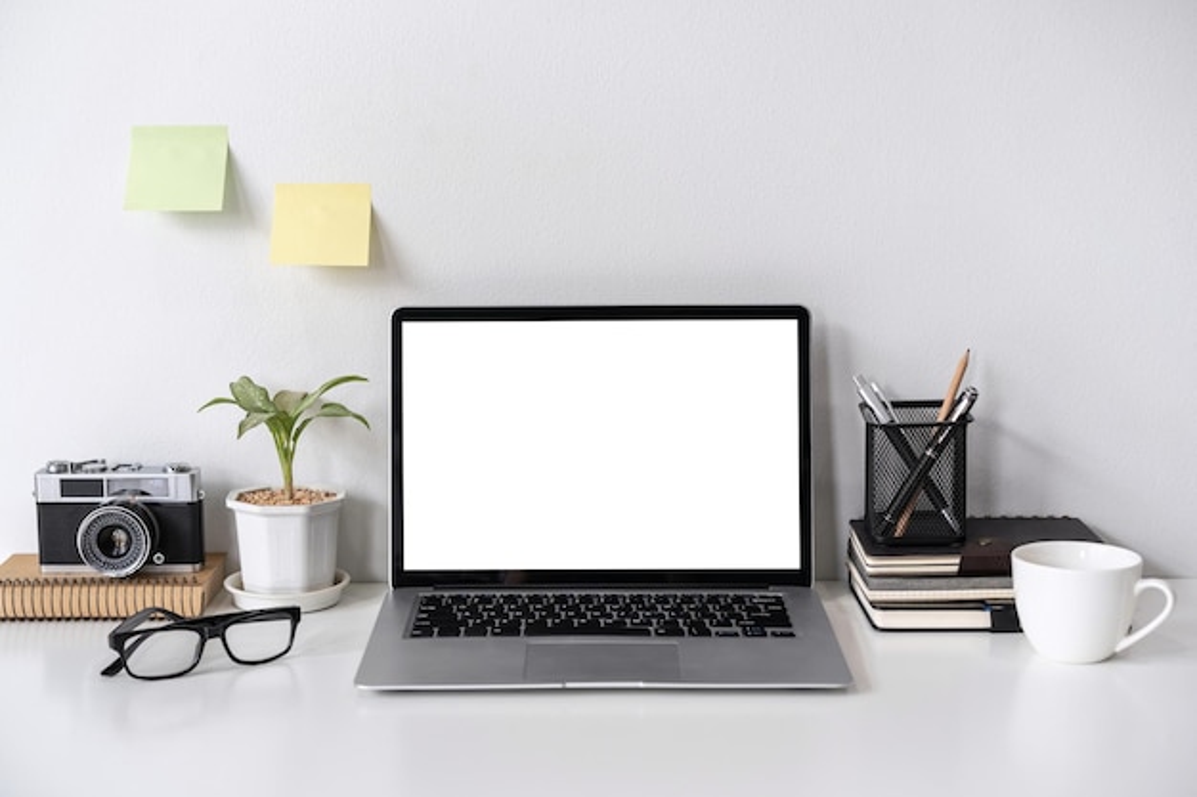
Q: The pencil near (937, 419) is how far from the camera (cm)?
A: about 150.0 cm
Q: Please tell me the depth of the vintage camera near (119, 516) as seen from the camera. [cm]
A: about 145.1 cm
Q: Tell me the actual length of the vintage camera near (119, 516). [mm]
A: about 122 mm
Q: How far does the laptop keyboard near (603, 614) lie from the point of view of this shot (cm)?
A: about 141.1 cm
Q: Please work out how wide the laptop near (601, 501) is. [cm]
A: about 31.0 cm
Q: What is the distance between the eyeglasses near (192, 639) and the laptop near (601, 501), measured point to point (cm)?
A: about 31.5 cm
